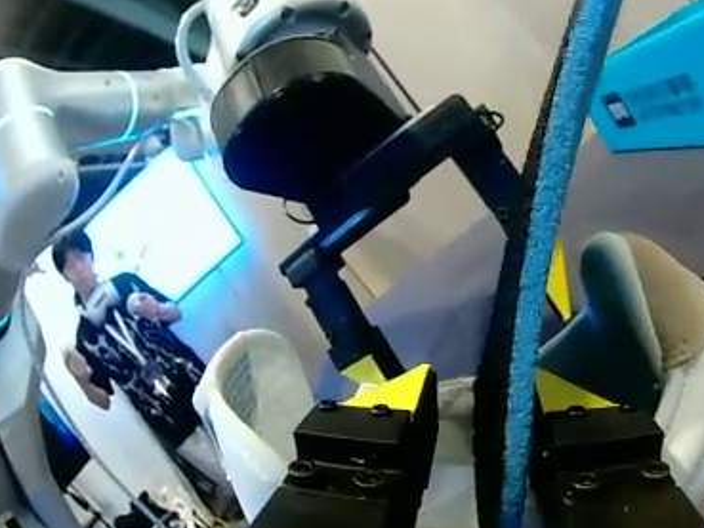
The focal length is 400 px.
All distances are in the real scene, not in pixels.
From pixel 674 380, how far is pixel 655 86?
41.9 cm

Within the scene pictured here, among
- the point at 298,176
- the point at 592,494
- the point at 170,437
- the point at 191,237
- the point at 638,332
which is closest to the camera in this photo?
the point at 592,494

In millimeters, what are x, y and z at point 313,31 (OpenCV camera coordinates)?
(-29, -125, 197)

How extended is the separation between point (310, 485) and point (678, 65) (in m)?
0.45

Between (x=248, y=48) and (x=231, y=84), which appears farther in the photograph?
(x=248, y=48)

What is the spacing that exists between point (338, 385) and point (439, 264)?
1.064 ft

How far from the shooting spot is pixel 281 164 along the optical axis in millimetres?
165

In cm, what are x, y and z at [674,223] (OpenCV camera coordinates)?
(26.9, -2.9, 25.9)

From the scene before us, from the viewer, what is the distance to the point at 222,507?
238.5cm

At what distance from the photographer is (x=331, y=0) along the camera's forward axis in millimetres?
191

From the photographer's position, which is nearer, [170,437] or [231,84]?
[231,84]

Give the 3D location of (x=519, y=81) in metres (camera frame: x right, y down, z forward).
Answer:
(0.687, -0.792, 1.484)

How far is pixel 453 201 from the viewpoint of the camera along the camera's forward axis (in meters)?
1.58

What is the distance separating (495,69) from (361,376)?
5.434 ft

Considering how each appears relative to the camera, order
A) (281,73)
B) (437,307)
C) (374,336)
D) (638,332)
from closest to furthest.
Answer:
(638,332) < (281,73) < (374,336) < (437,307)

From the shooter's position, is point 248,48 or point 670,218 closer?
point 248,48

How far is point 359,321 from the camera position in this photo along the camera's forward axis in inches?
7.92

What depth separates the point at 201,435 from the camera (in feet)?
4.48

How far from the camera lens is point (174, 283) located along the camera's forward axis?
1955 mm

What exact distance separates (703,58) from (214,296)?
2.08m

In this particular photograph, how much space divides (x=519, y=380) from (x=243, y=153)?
0.12 meters

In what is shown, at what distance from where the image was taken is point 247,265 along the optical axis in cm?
199.3

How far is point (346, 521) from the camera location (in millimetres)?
62
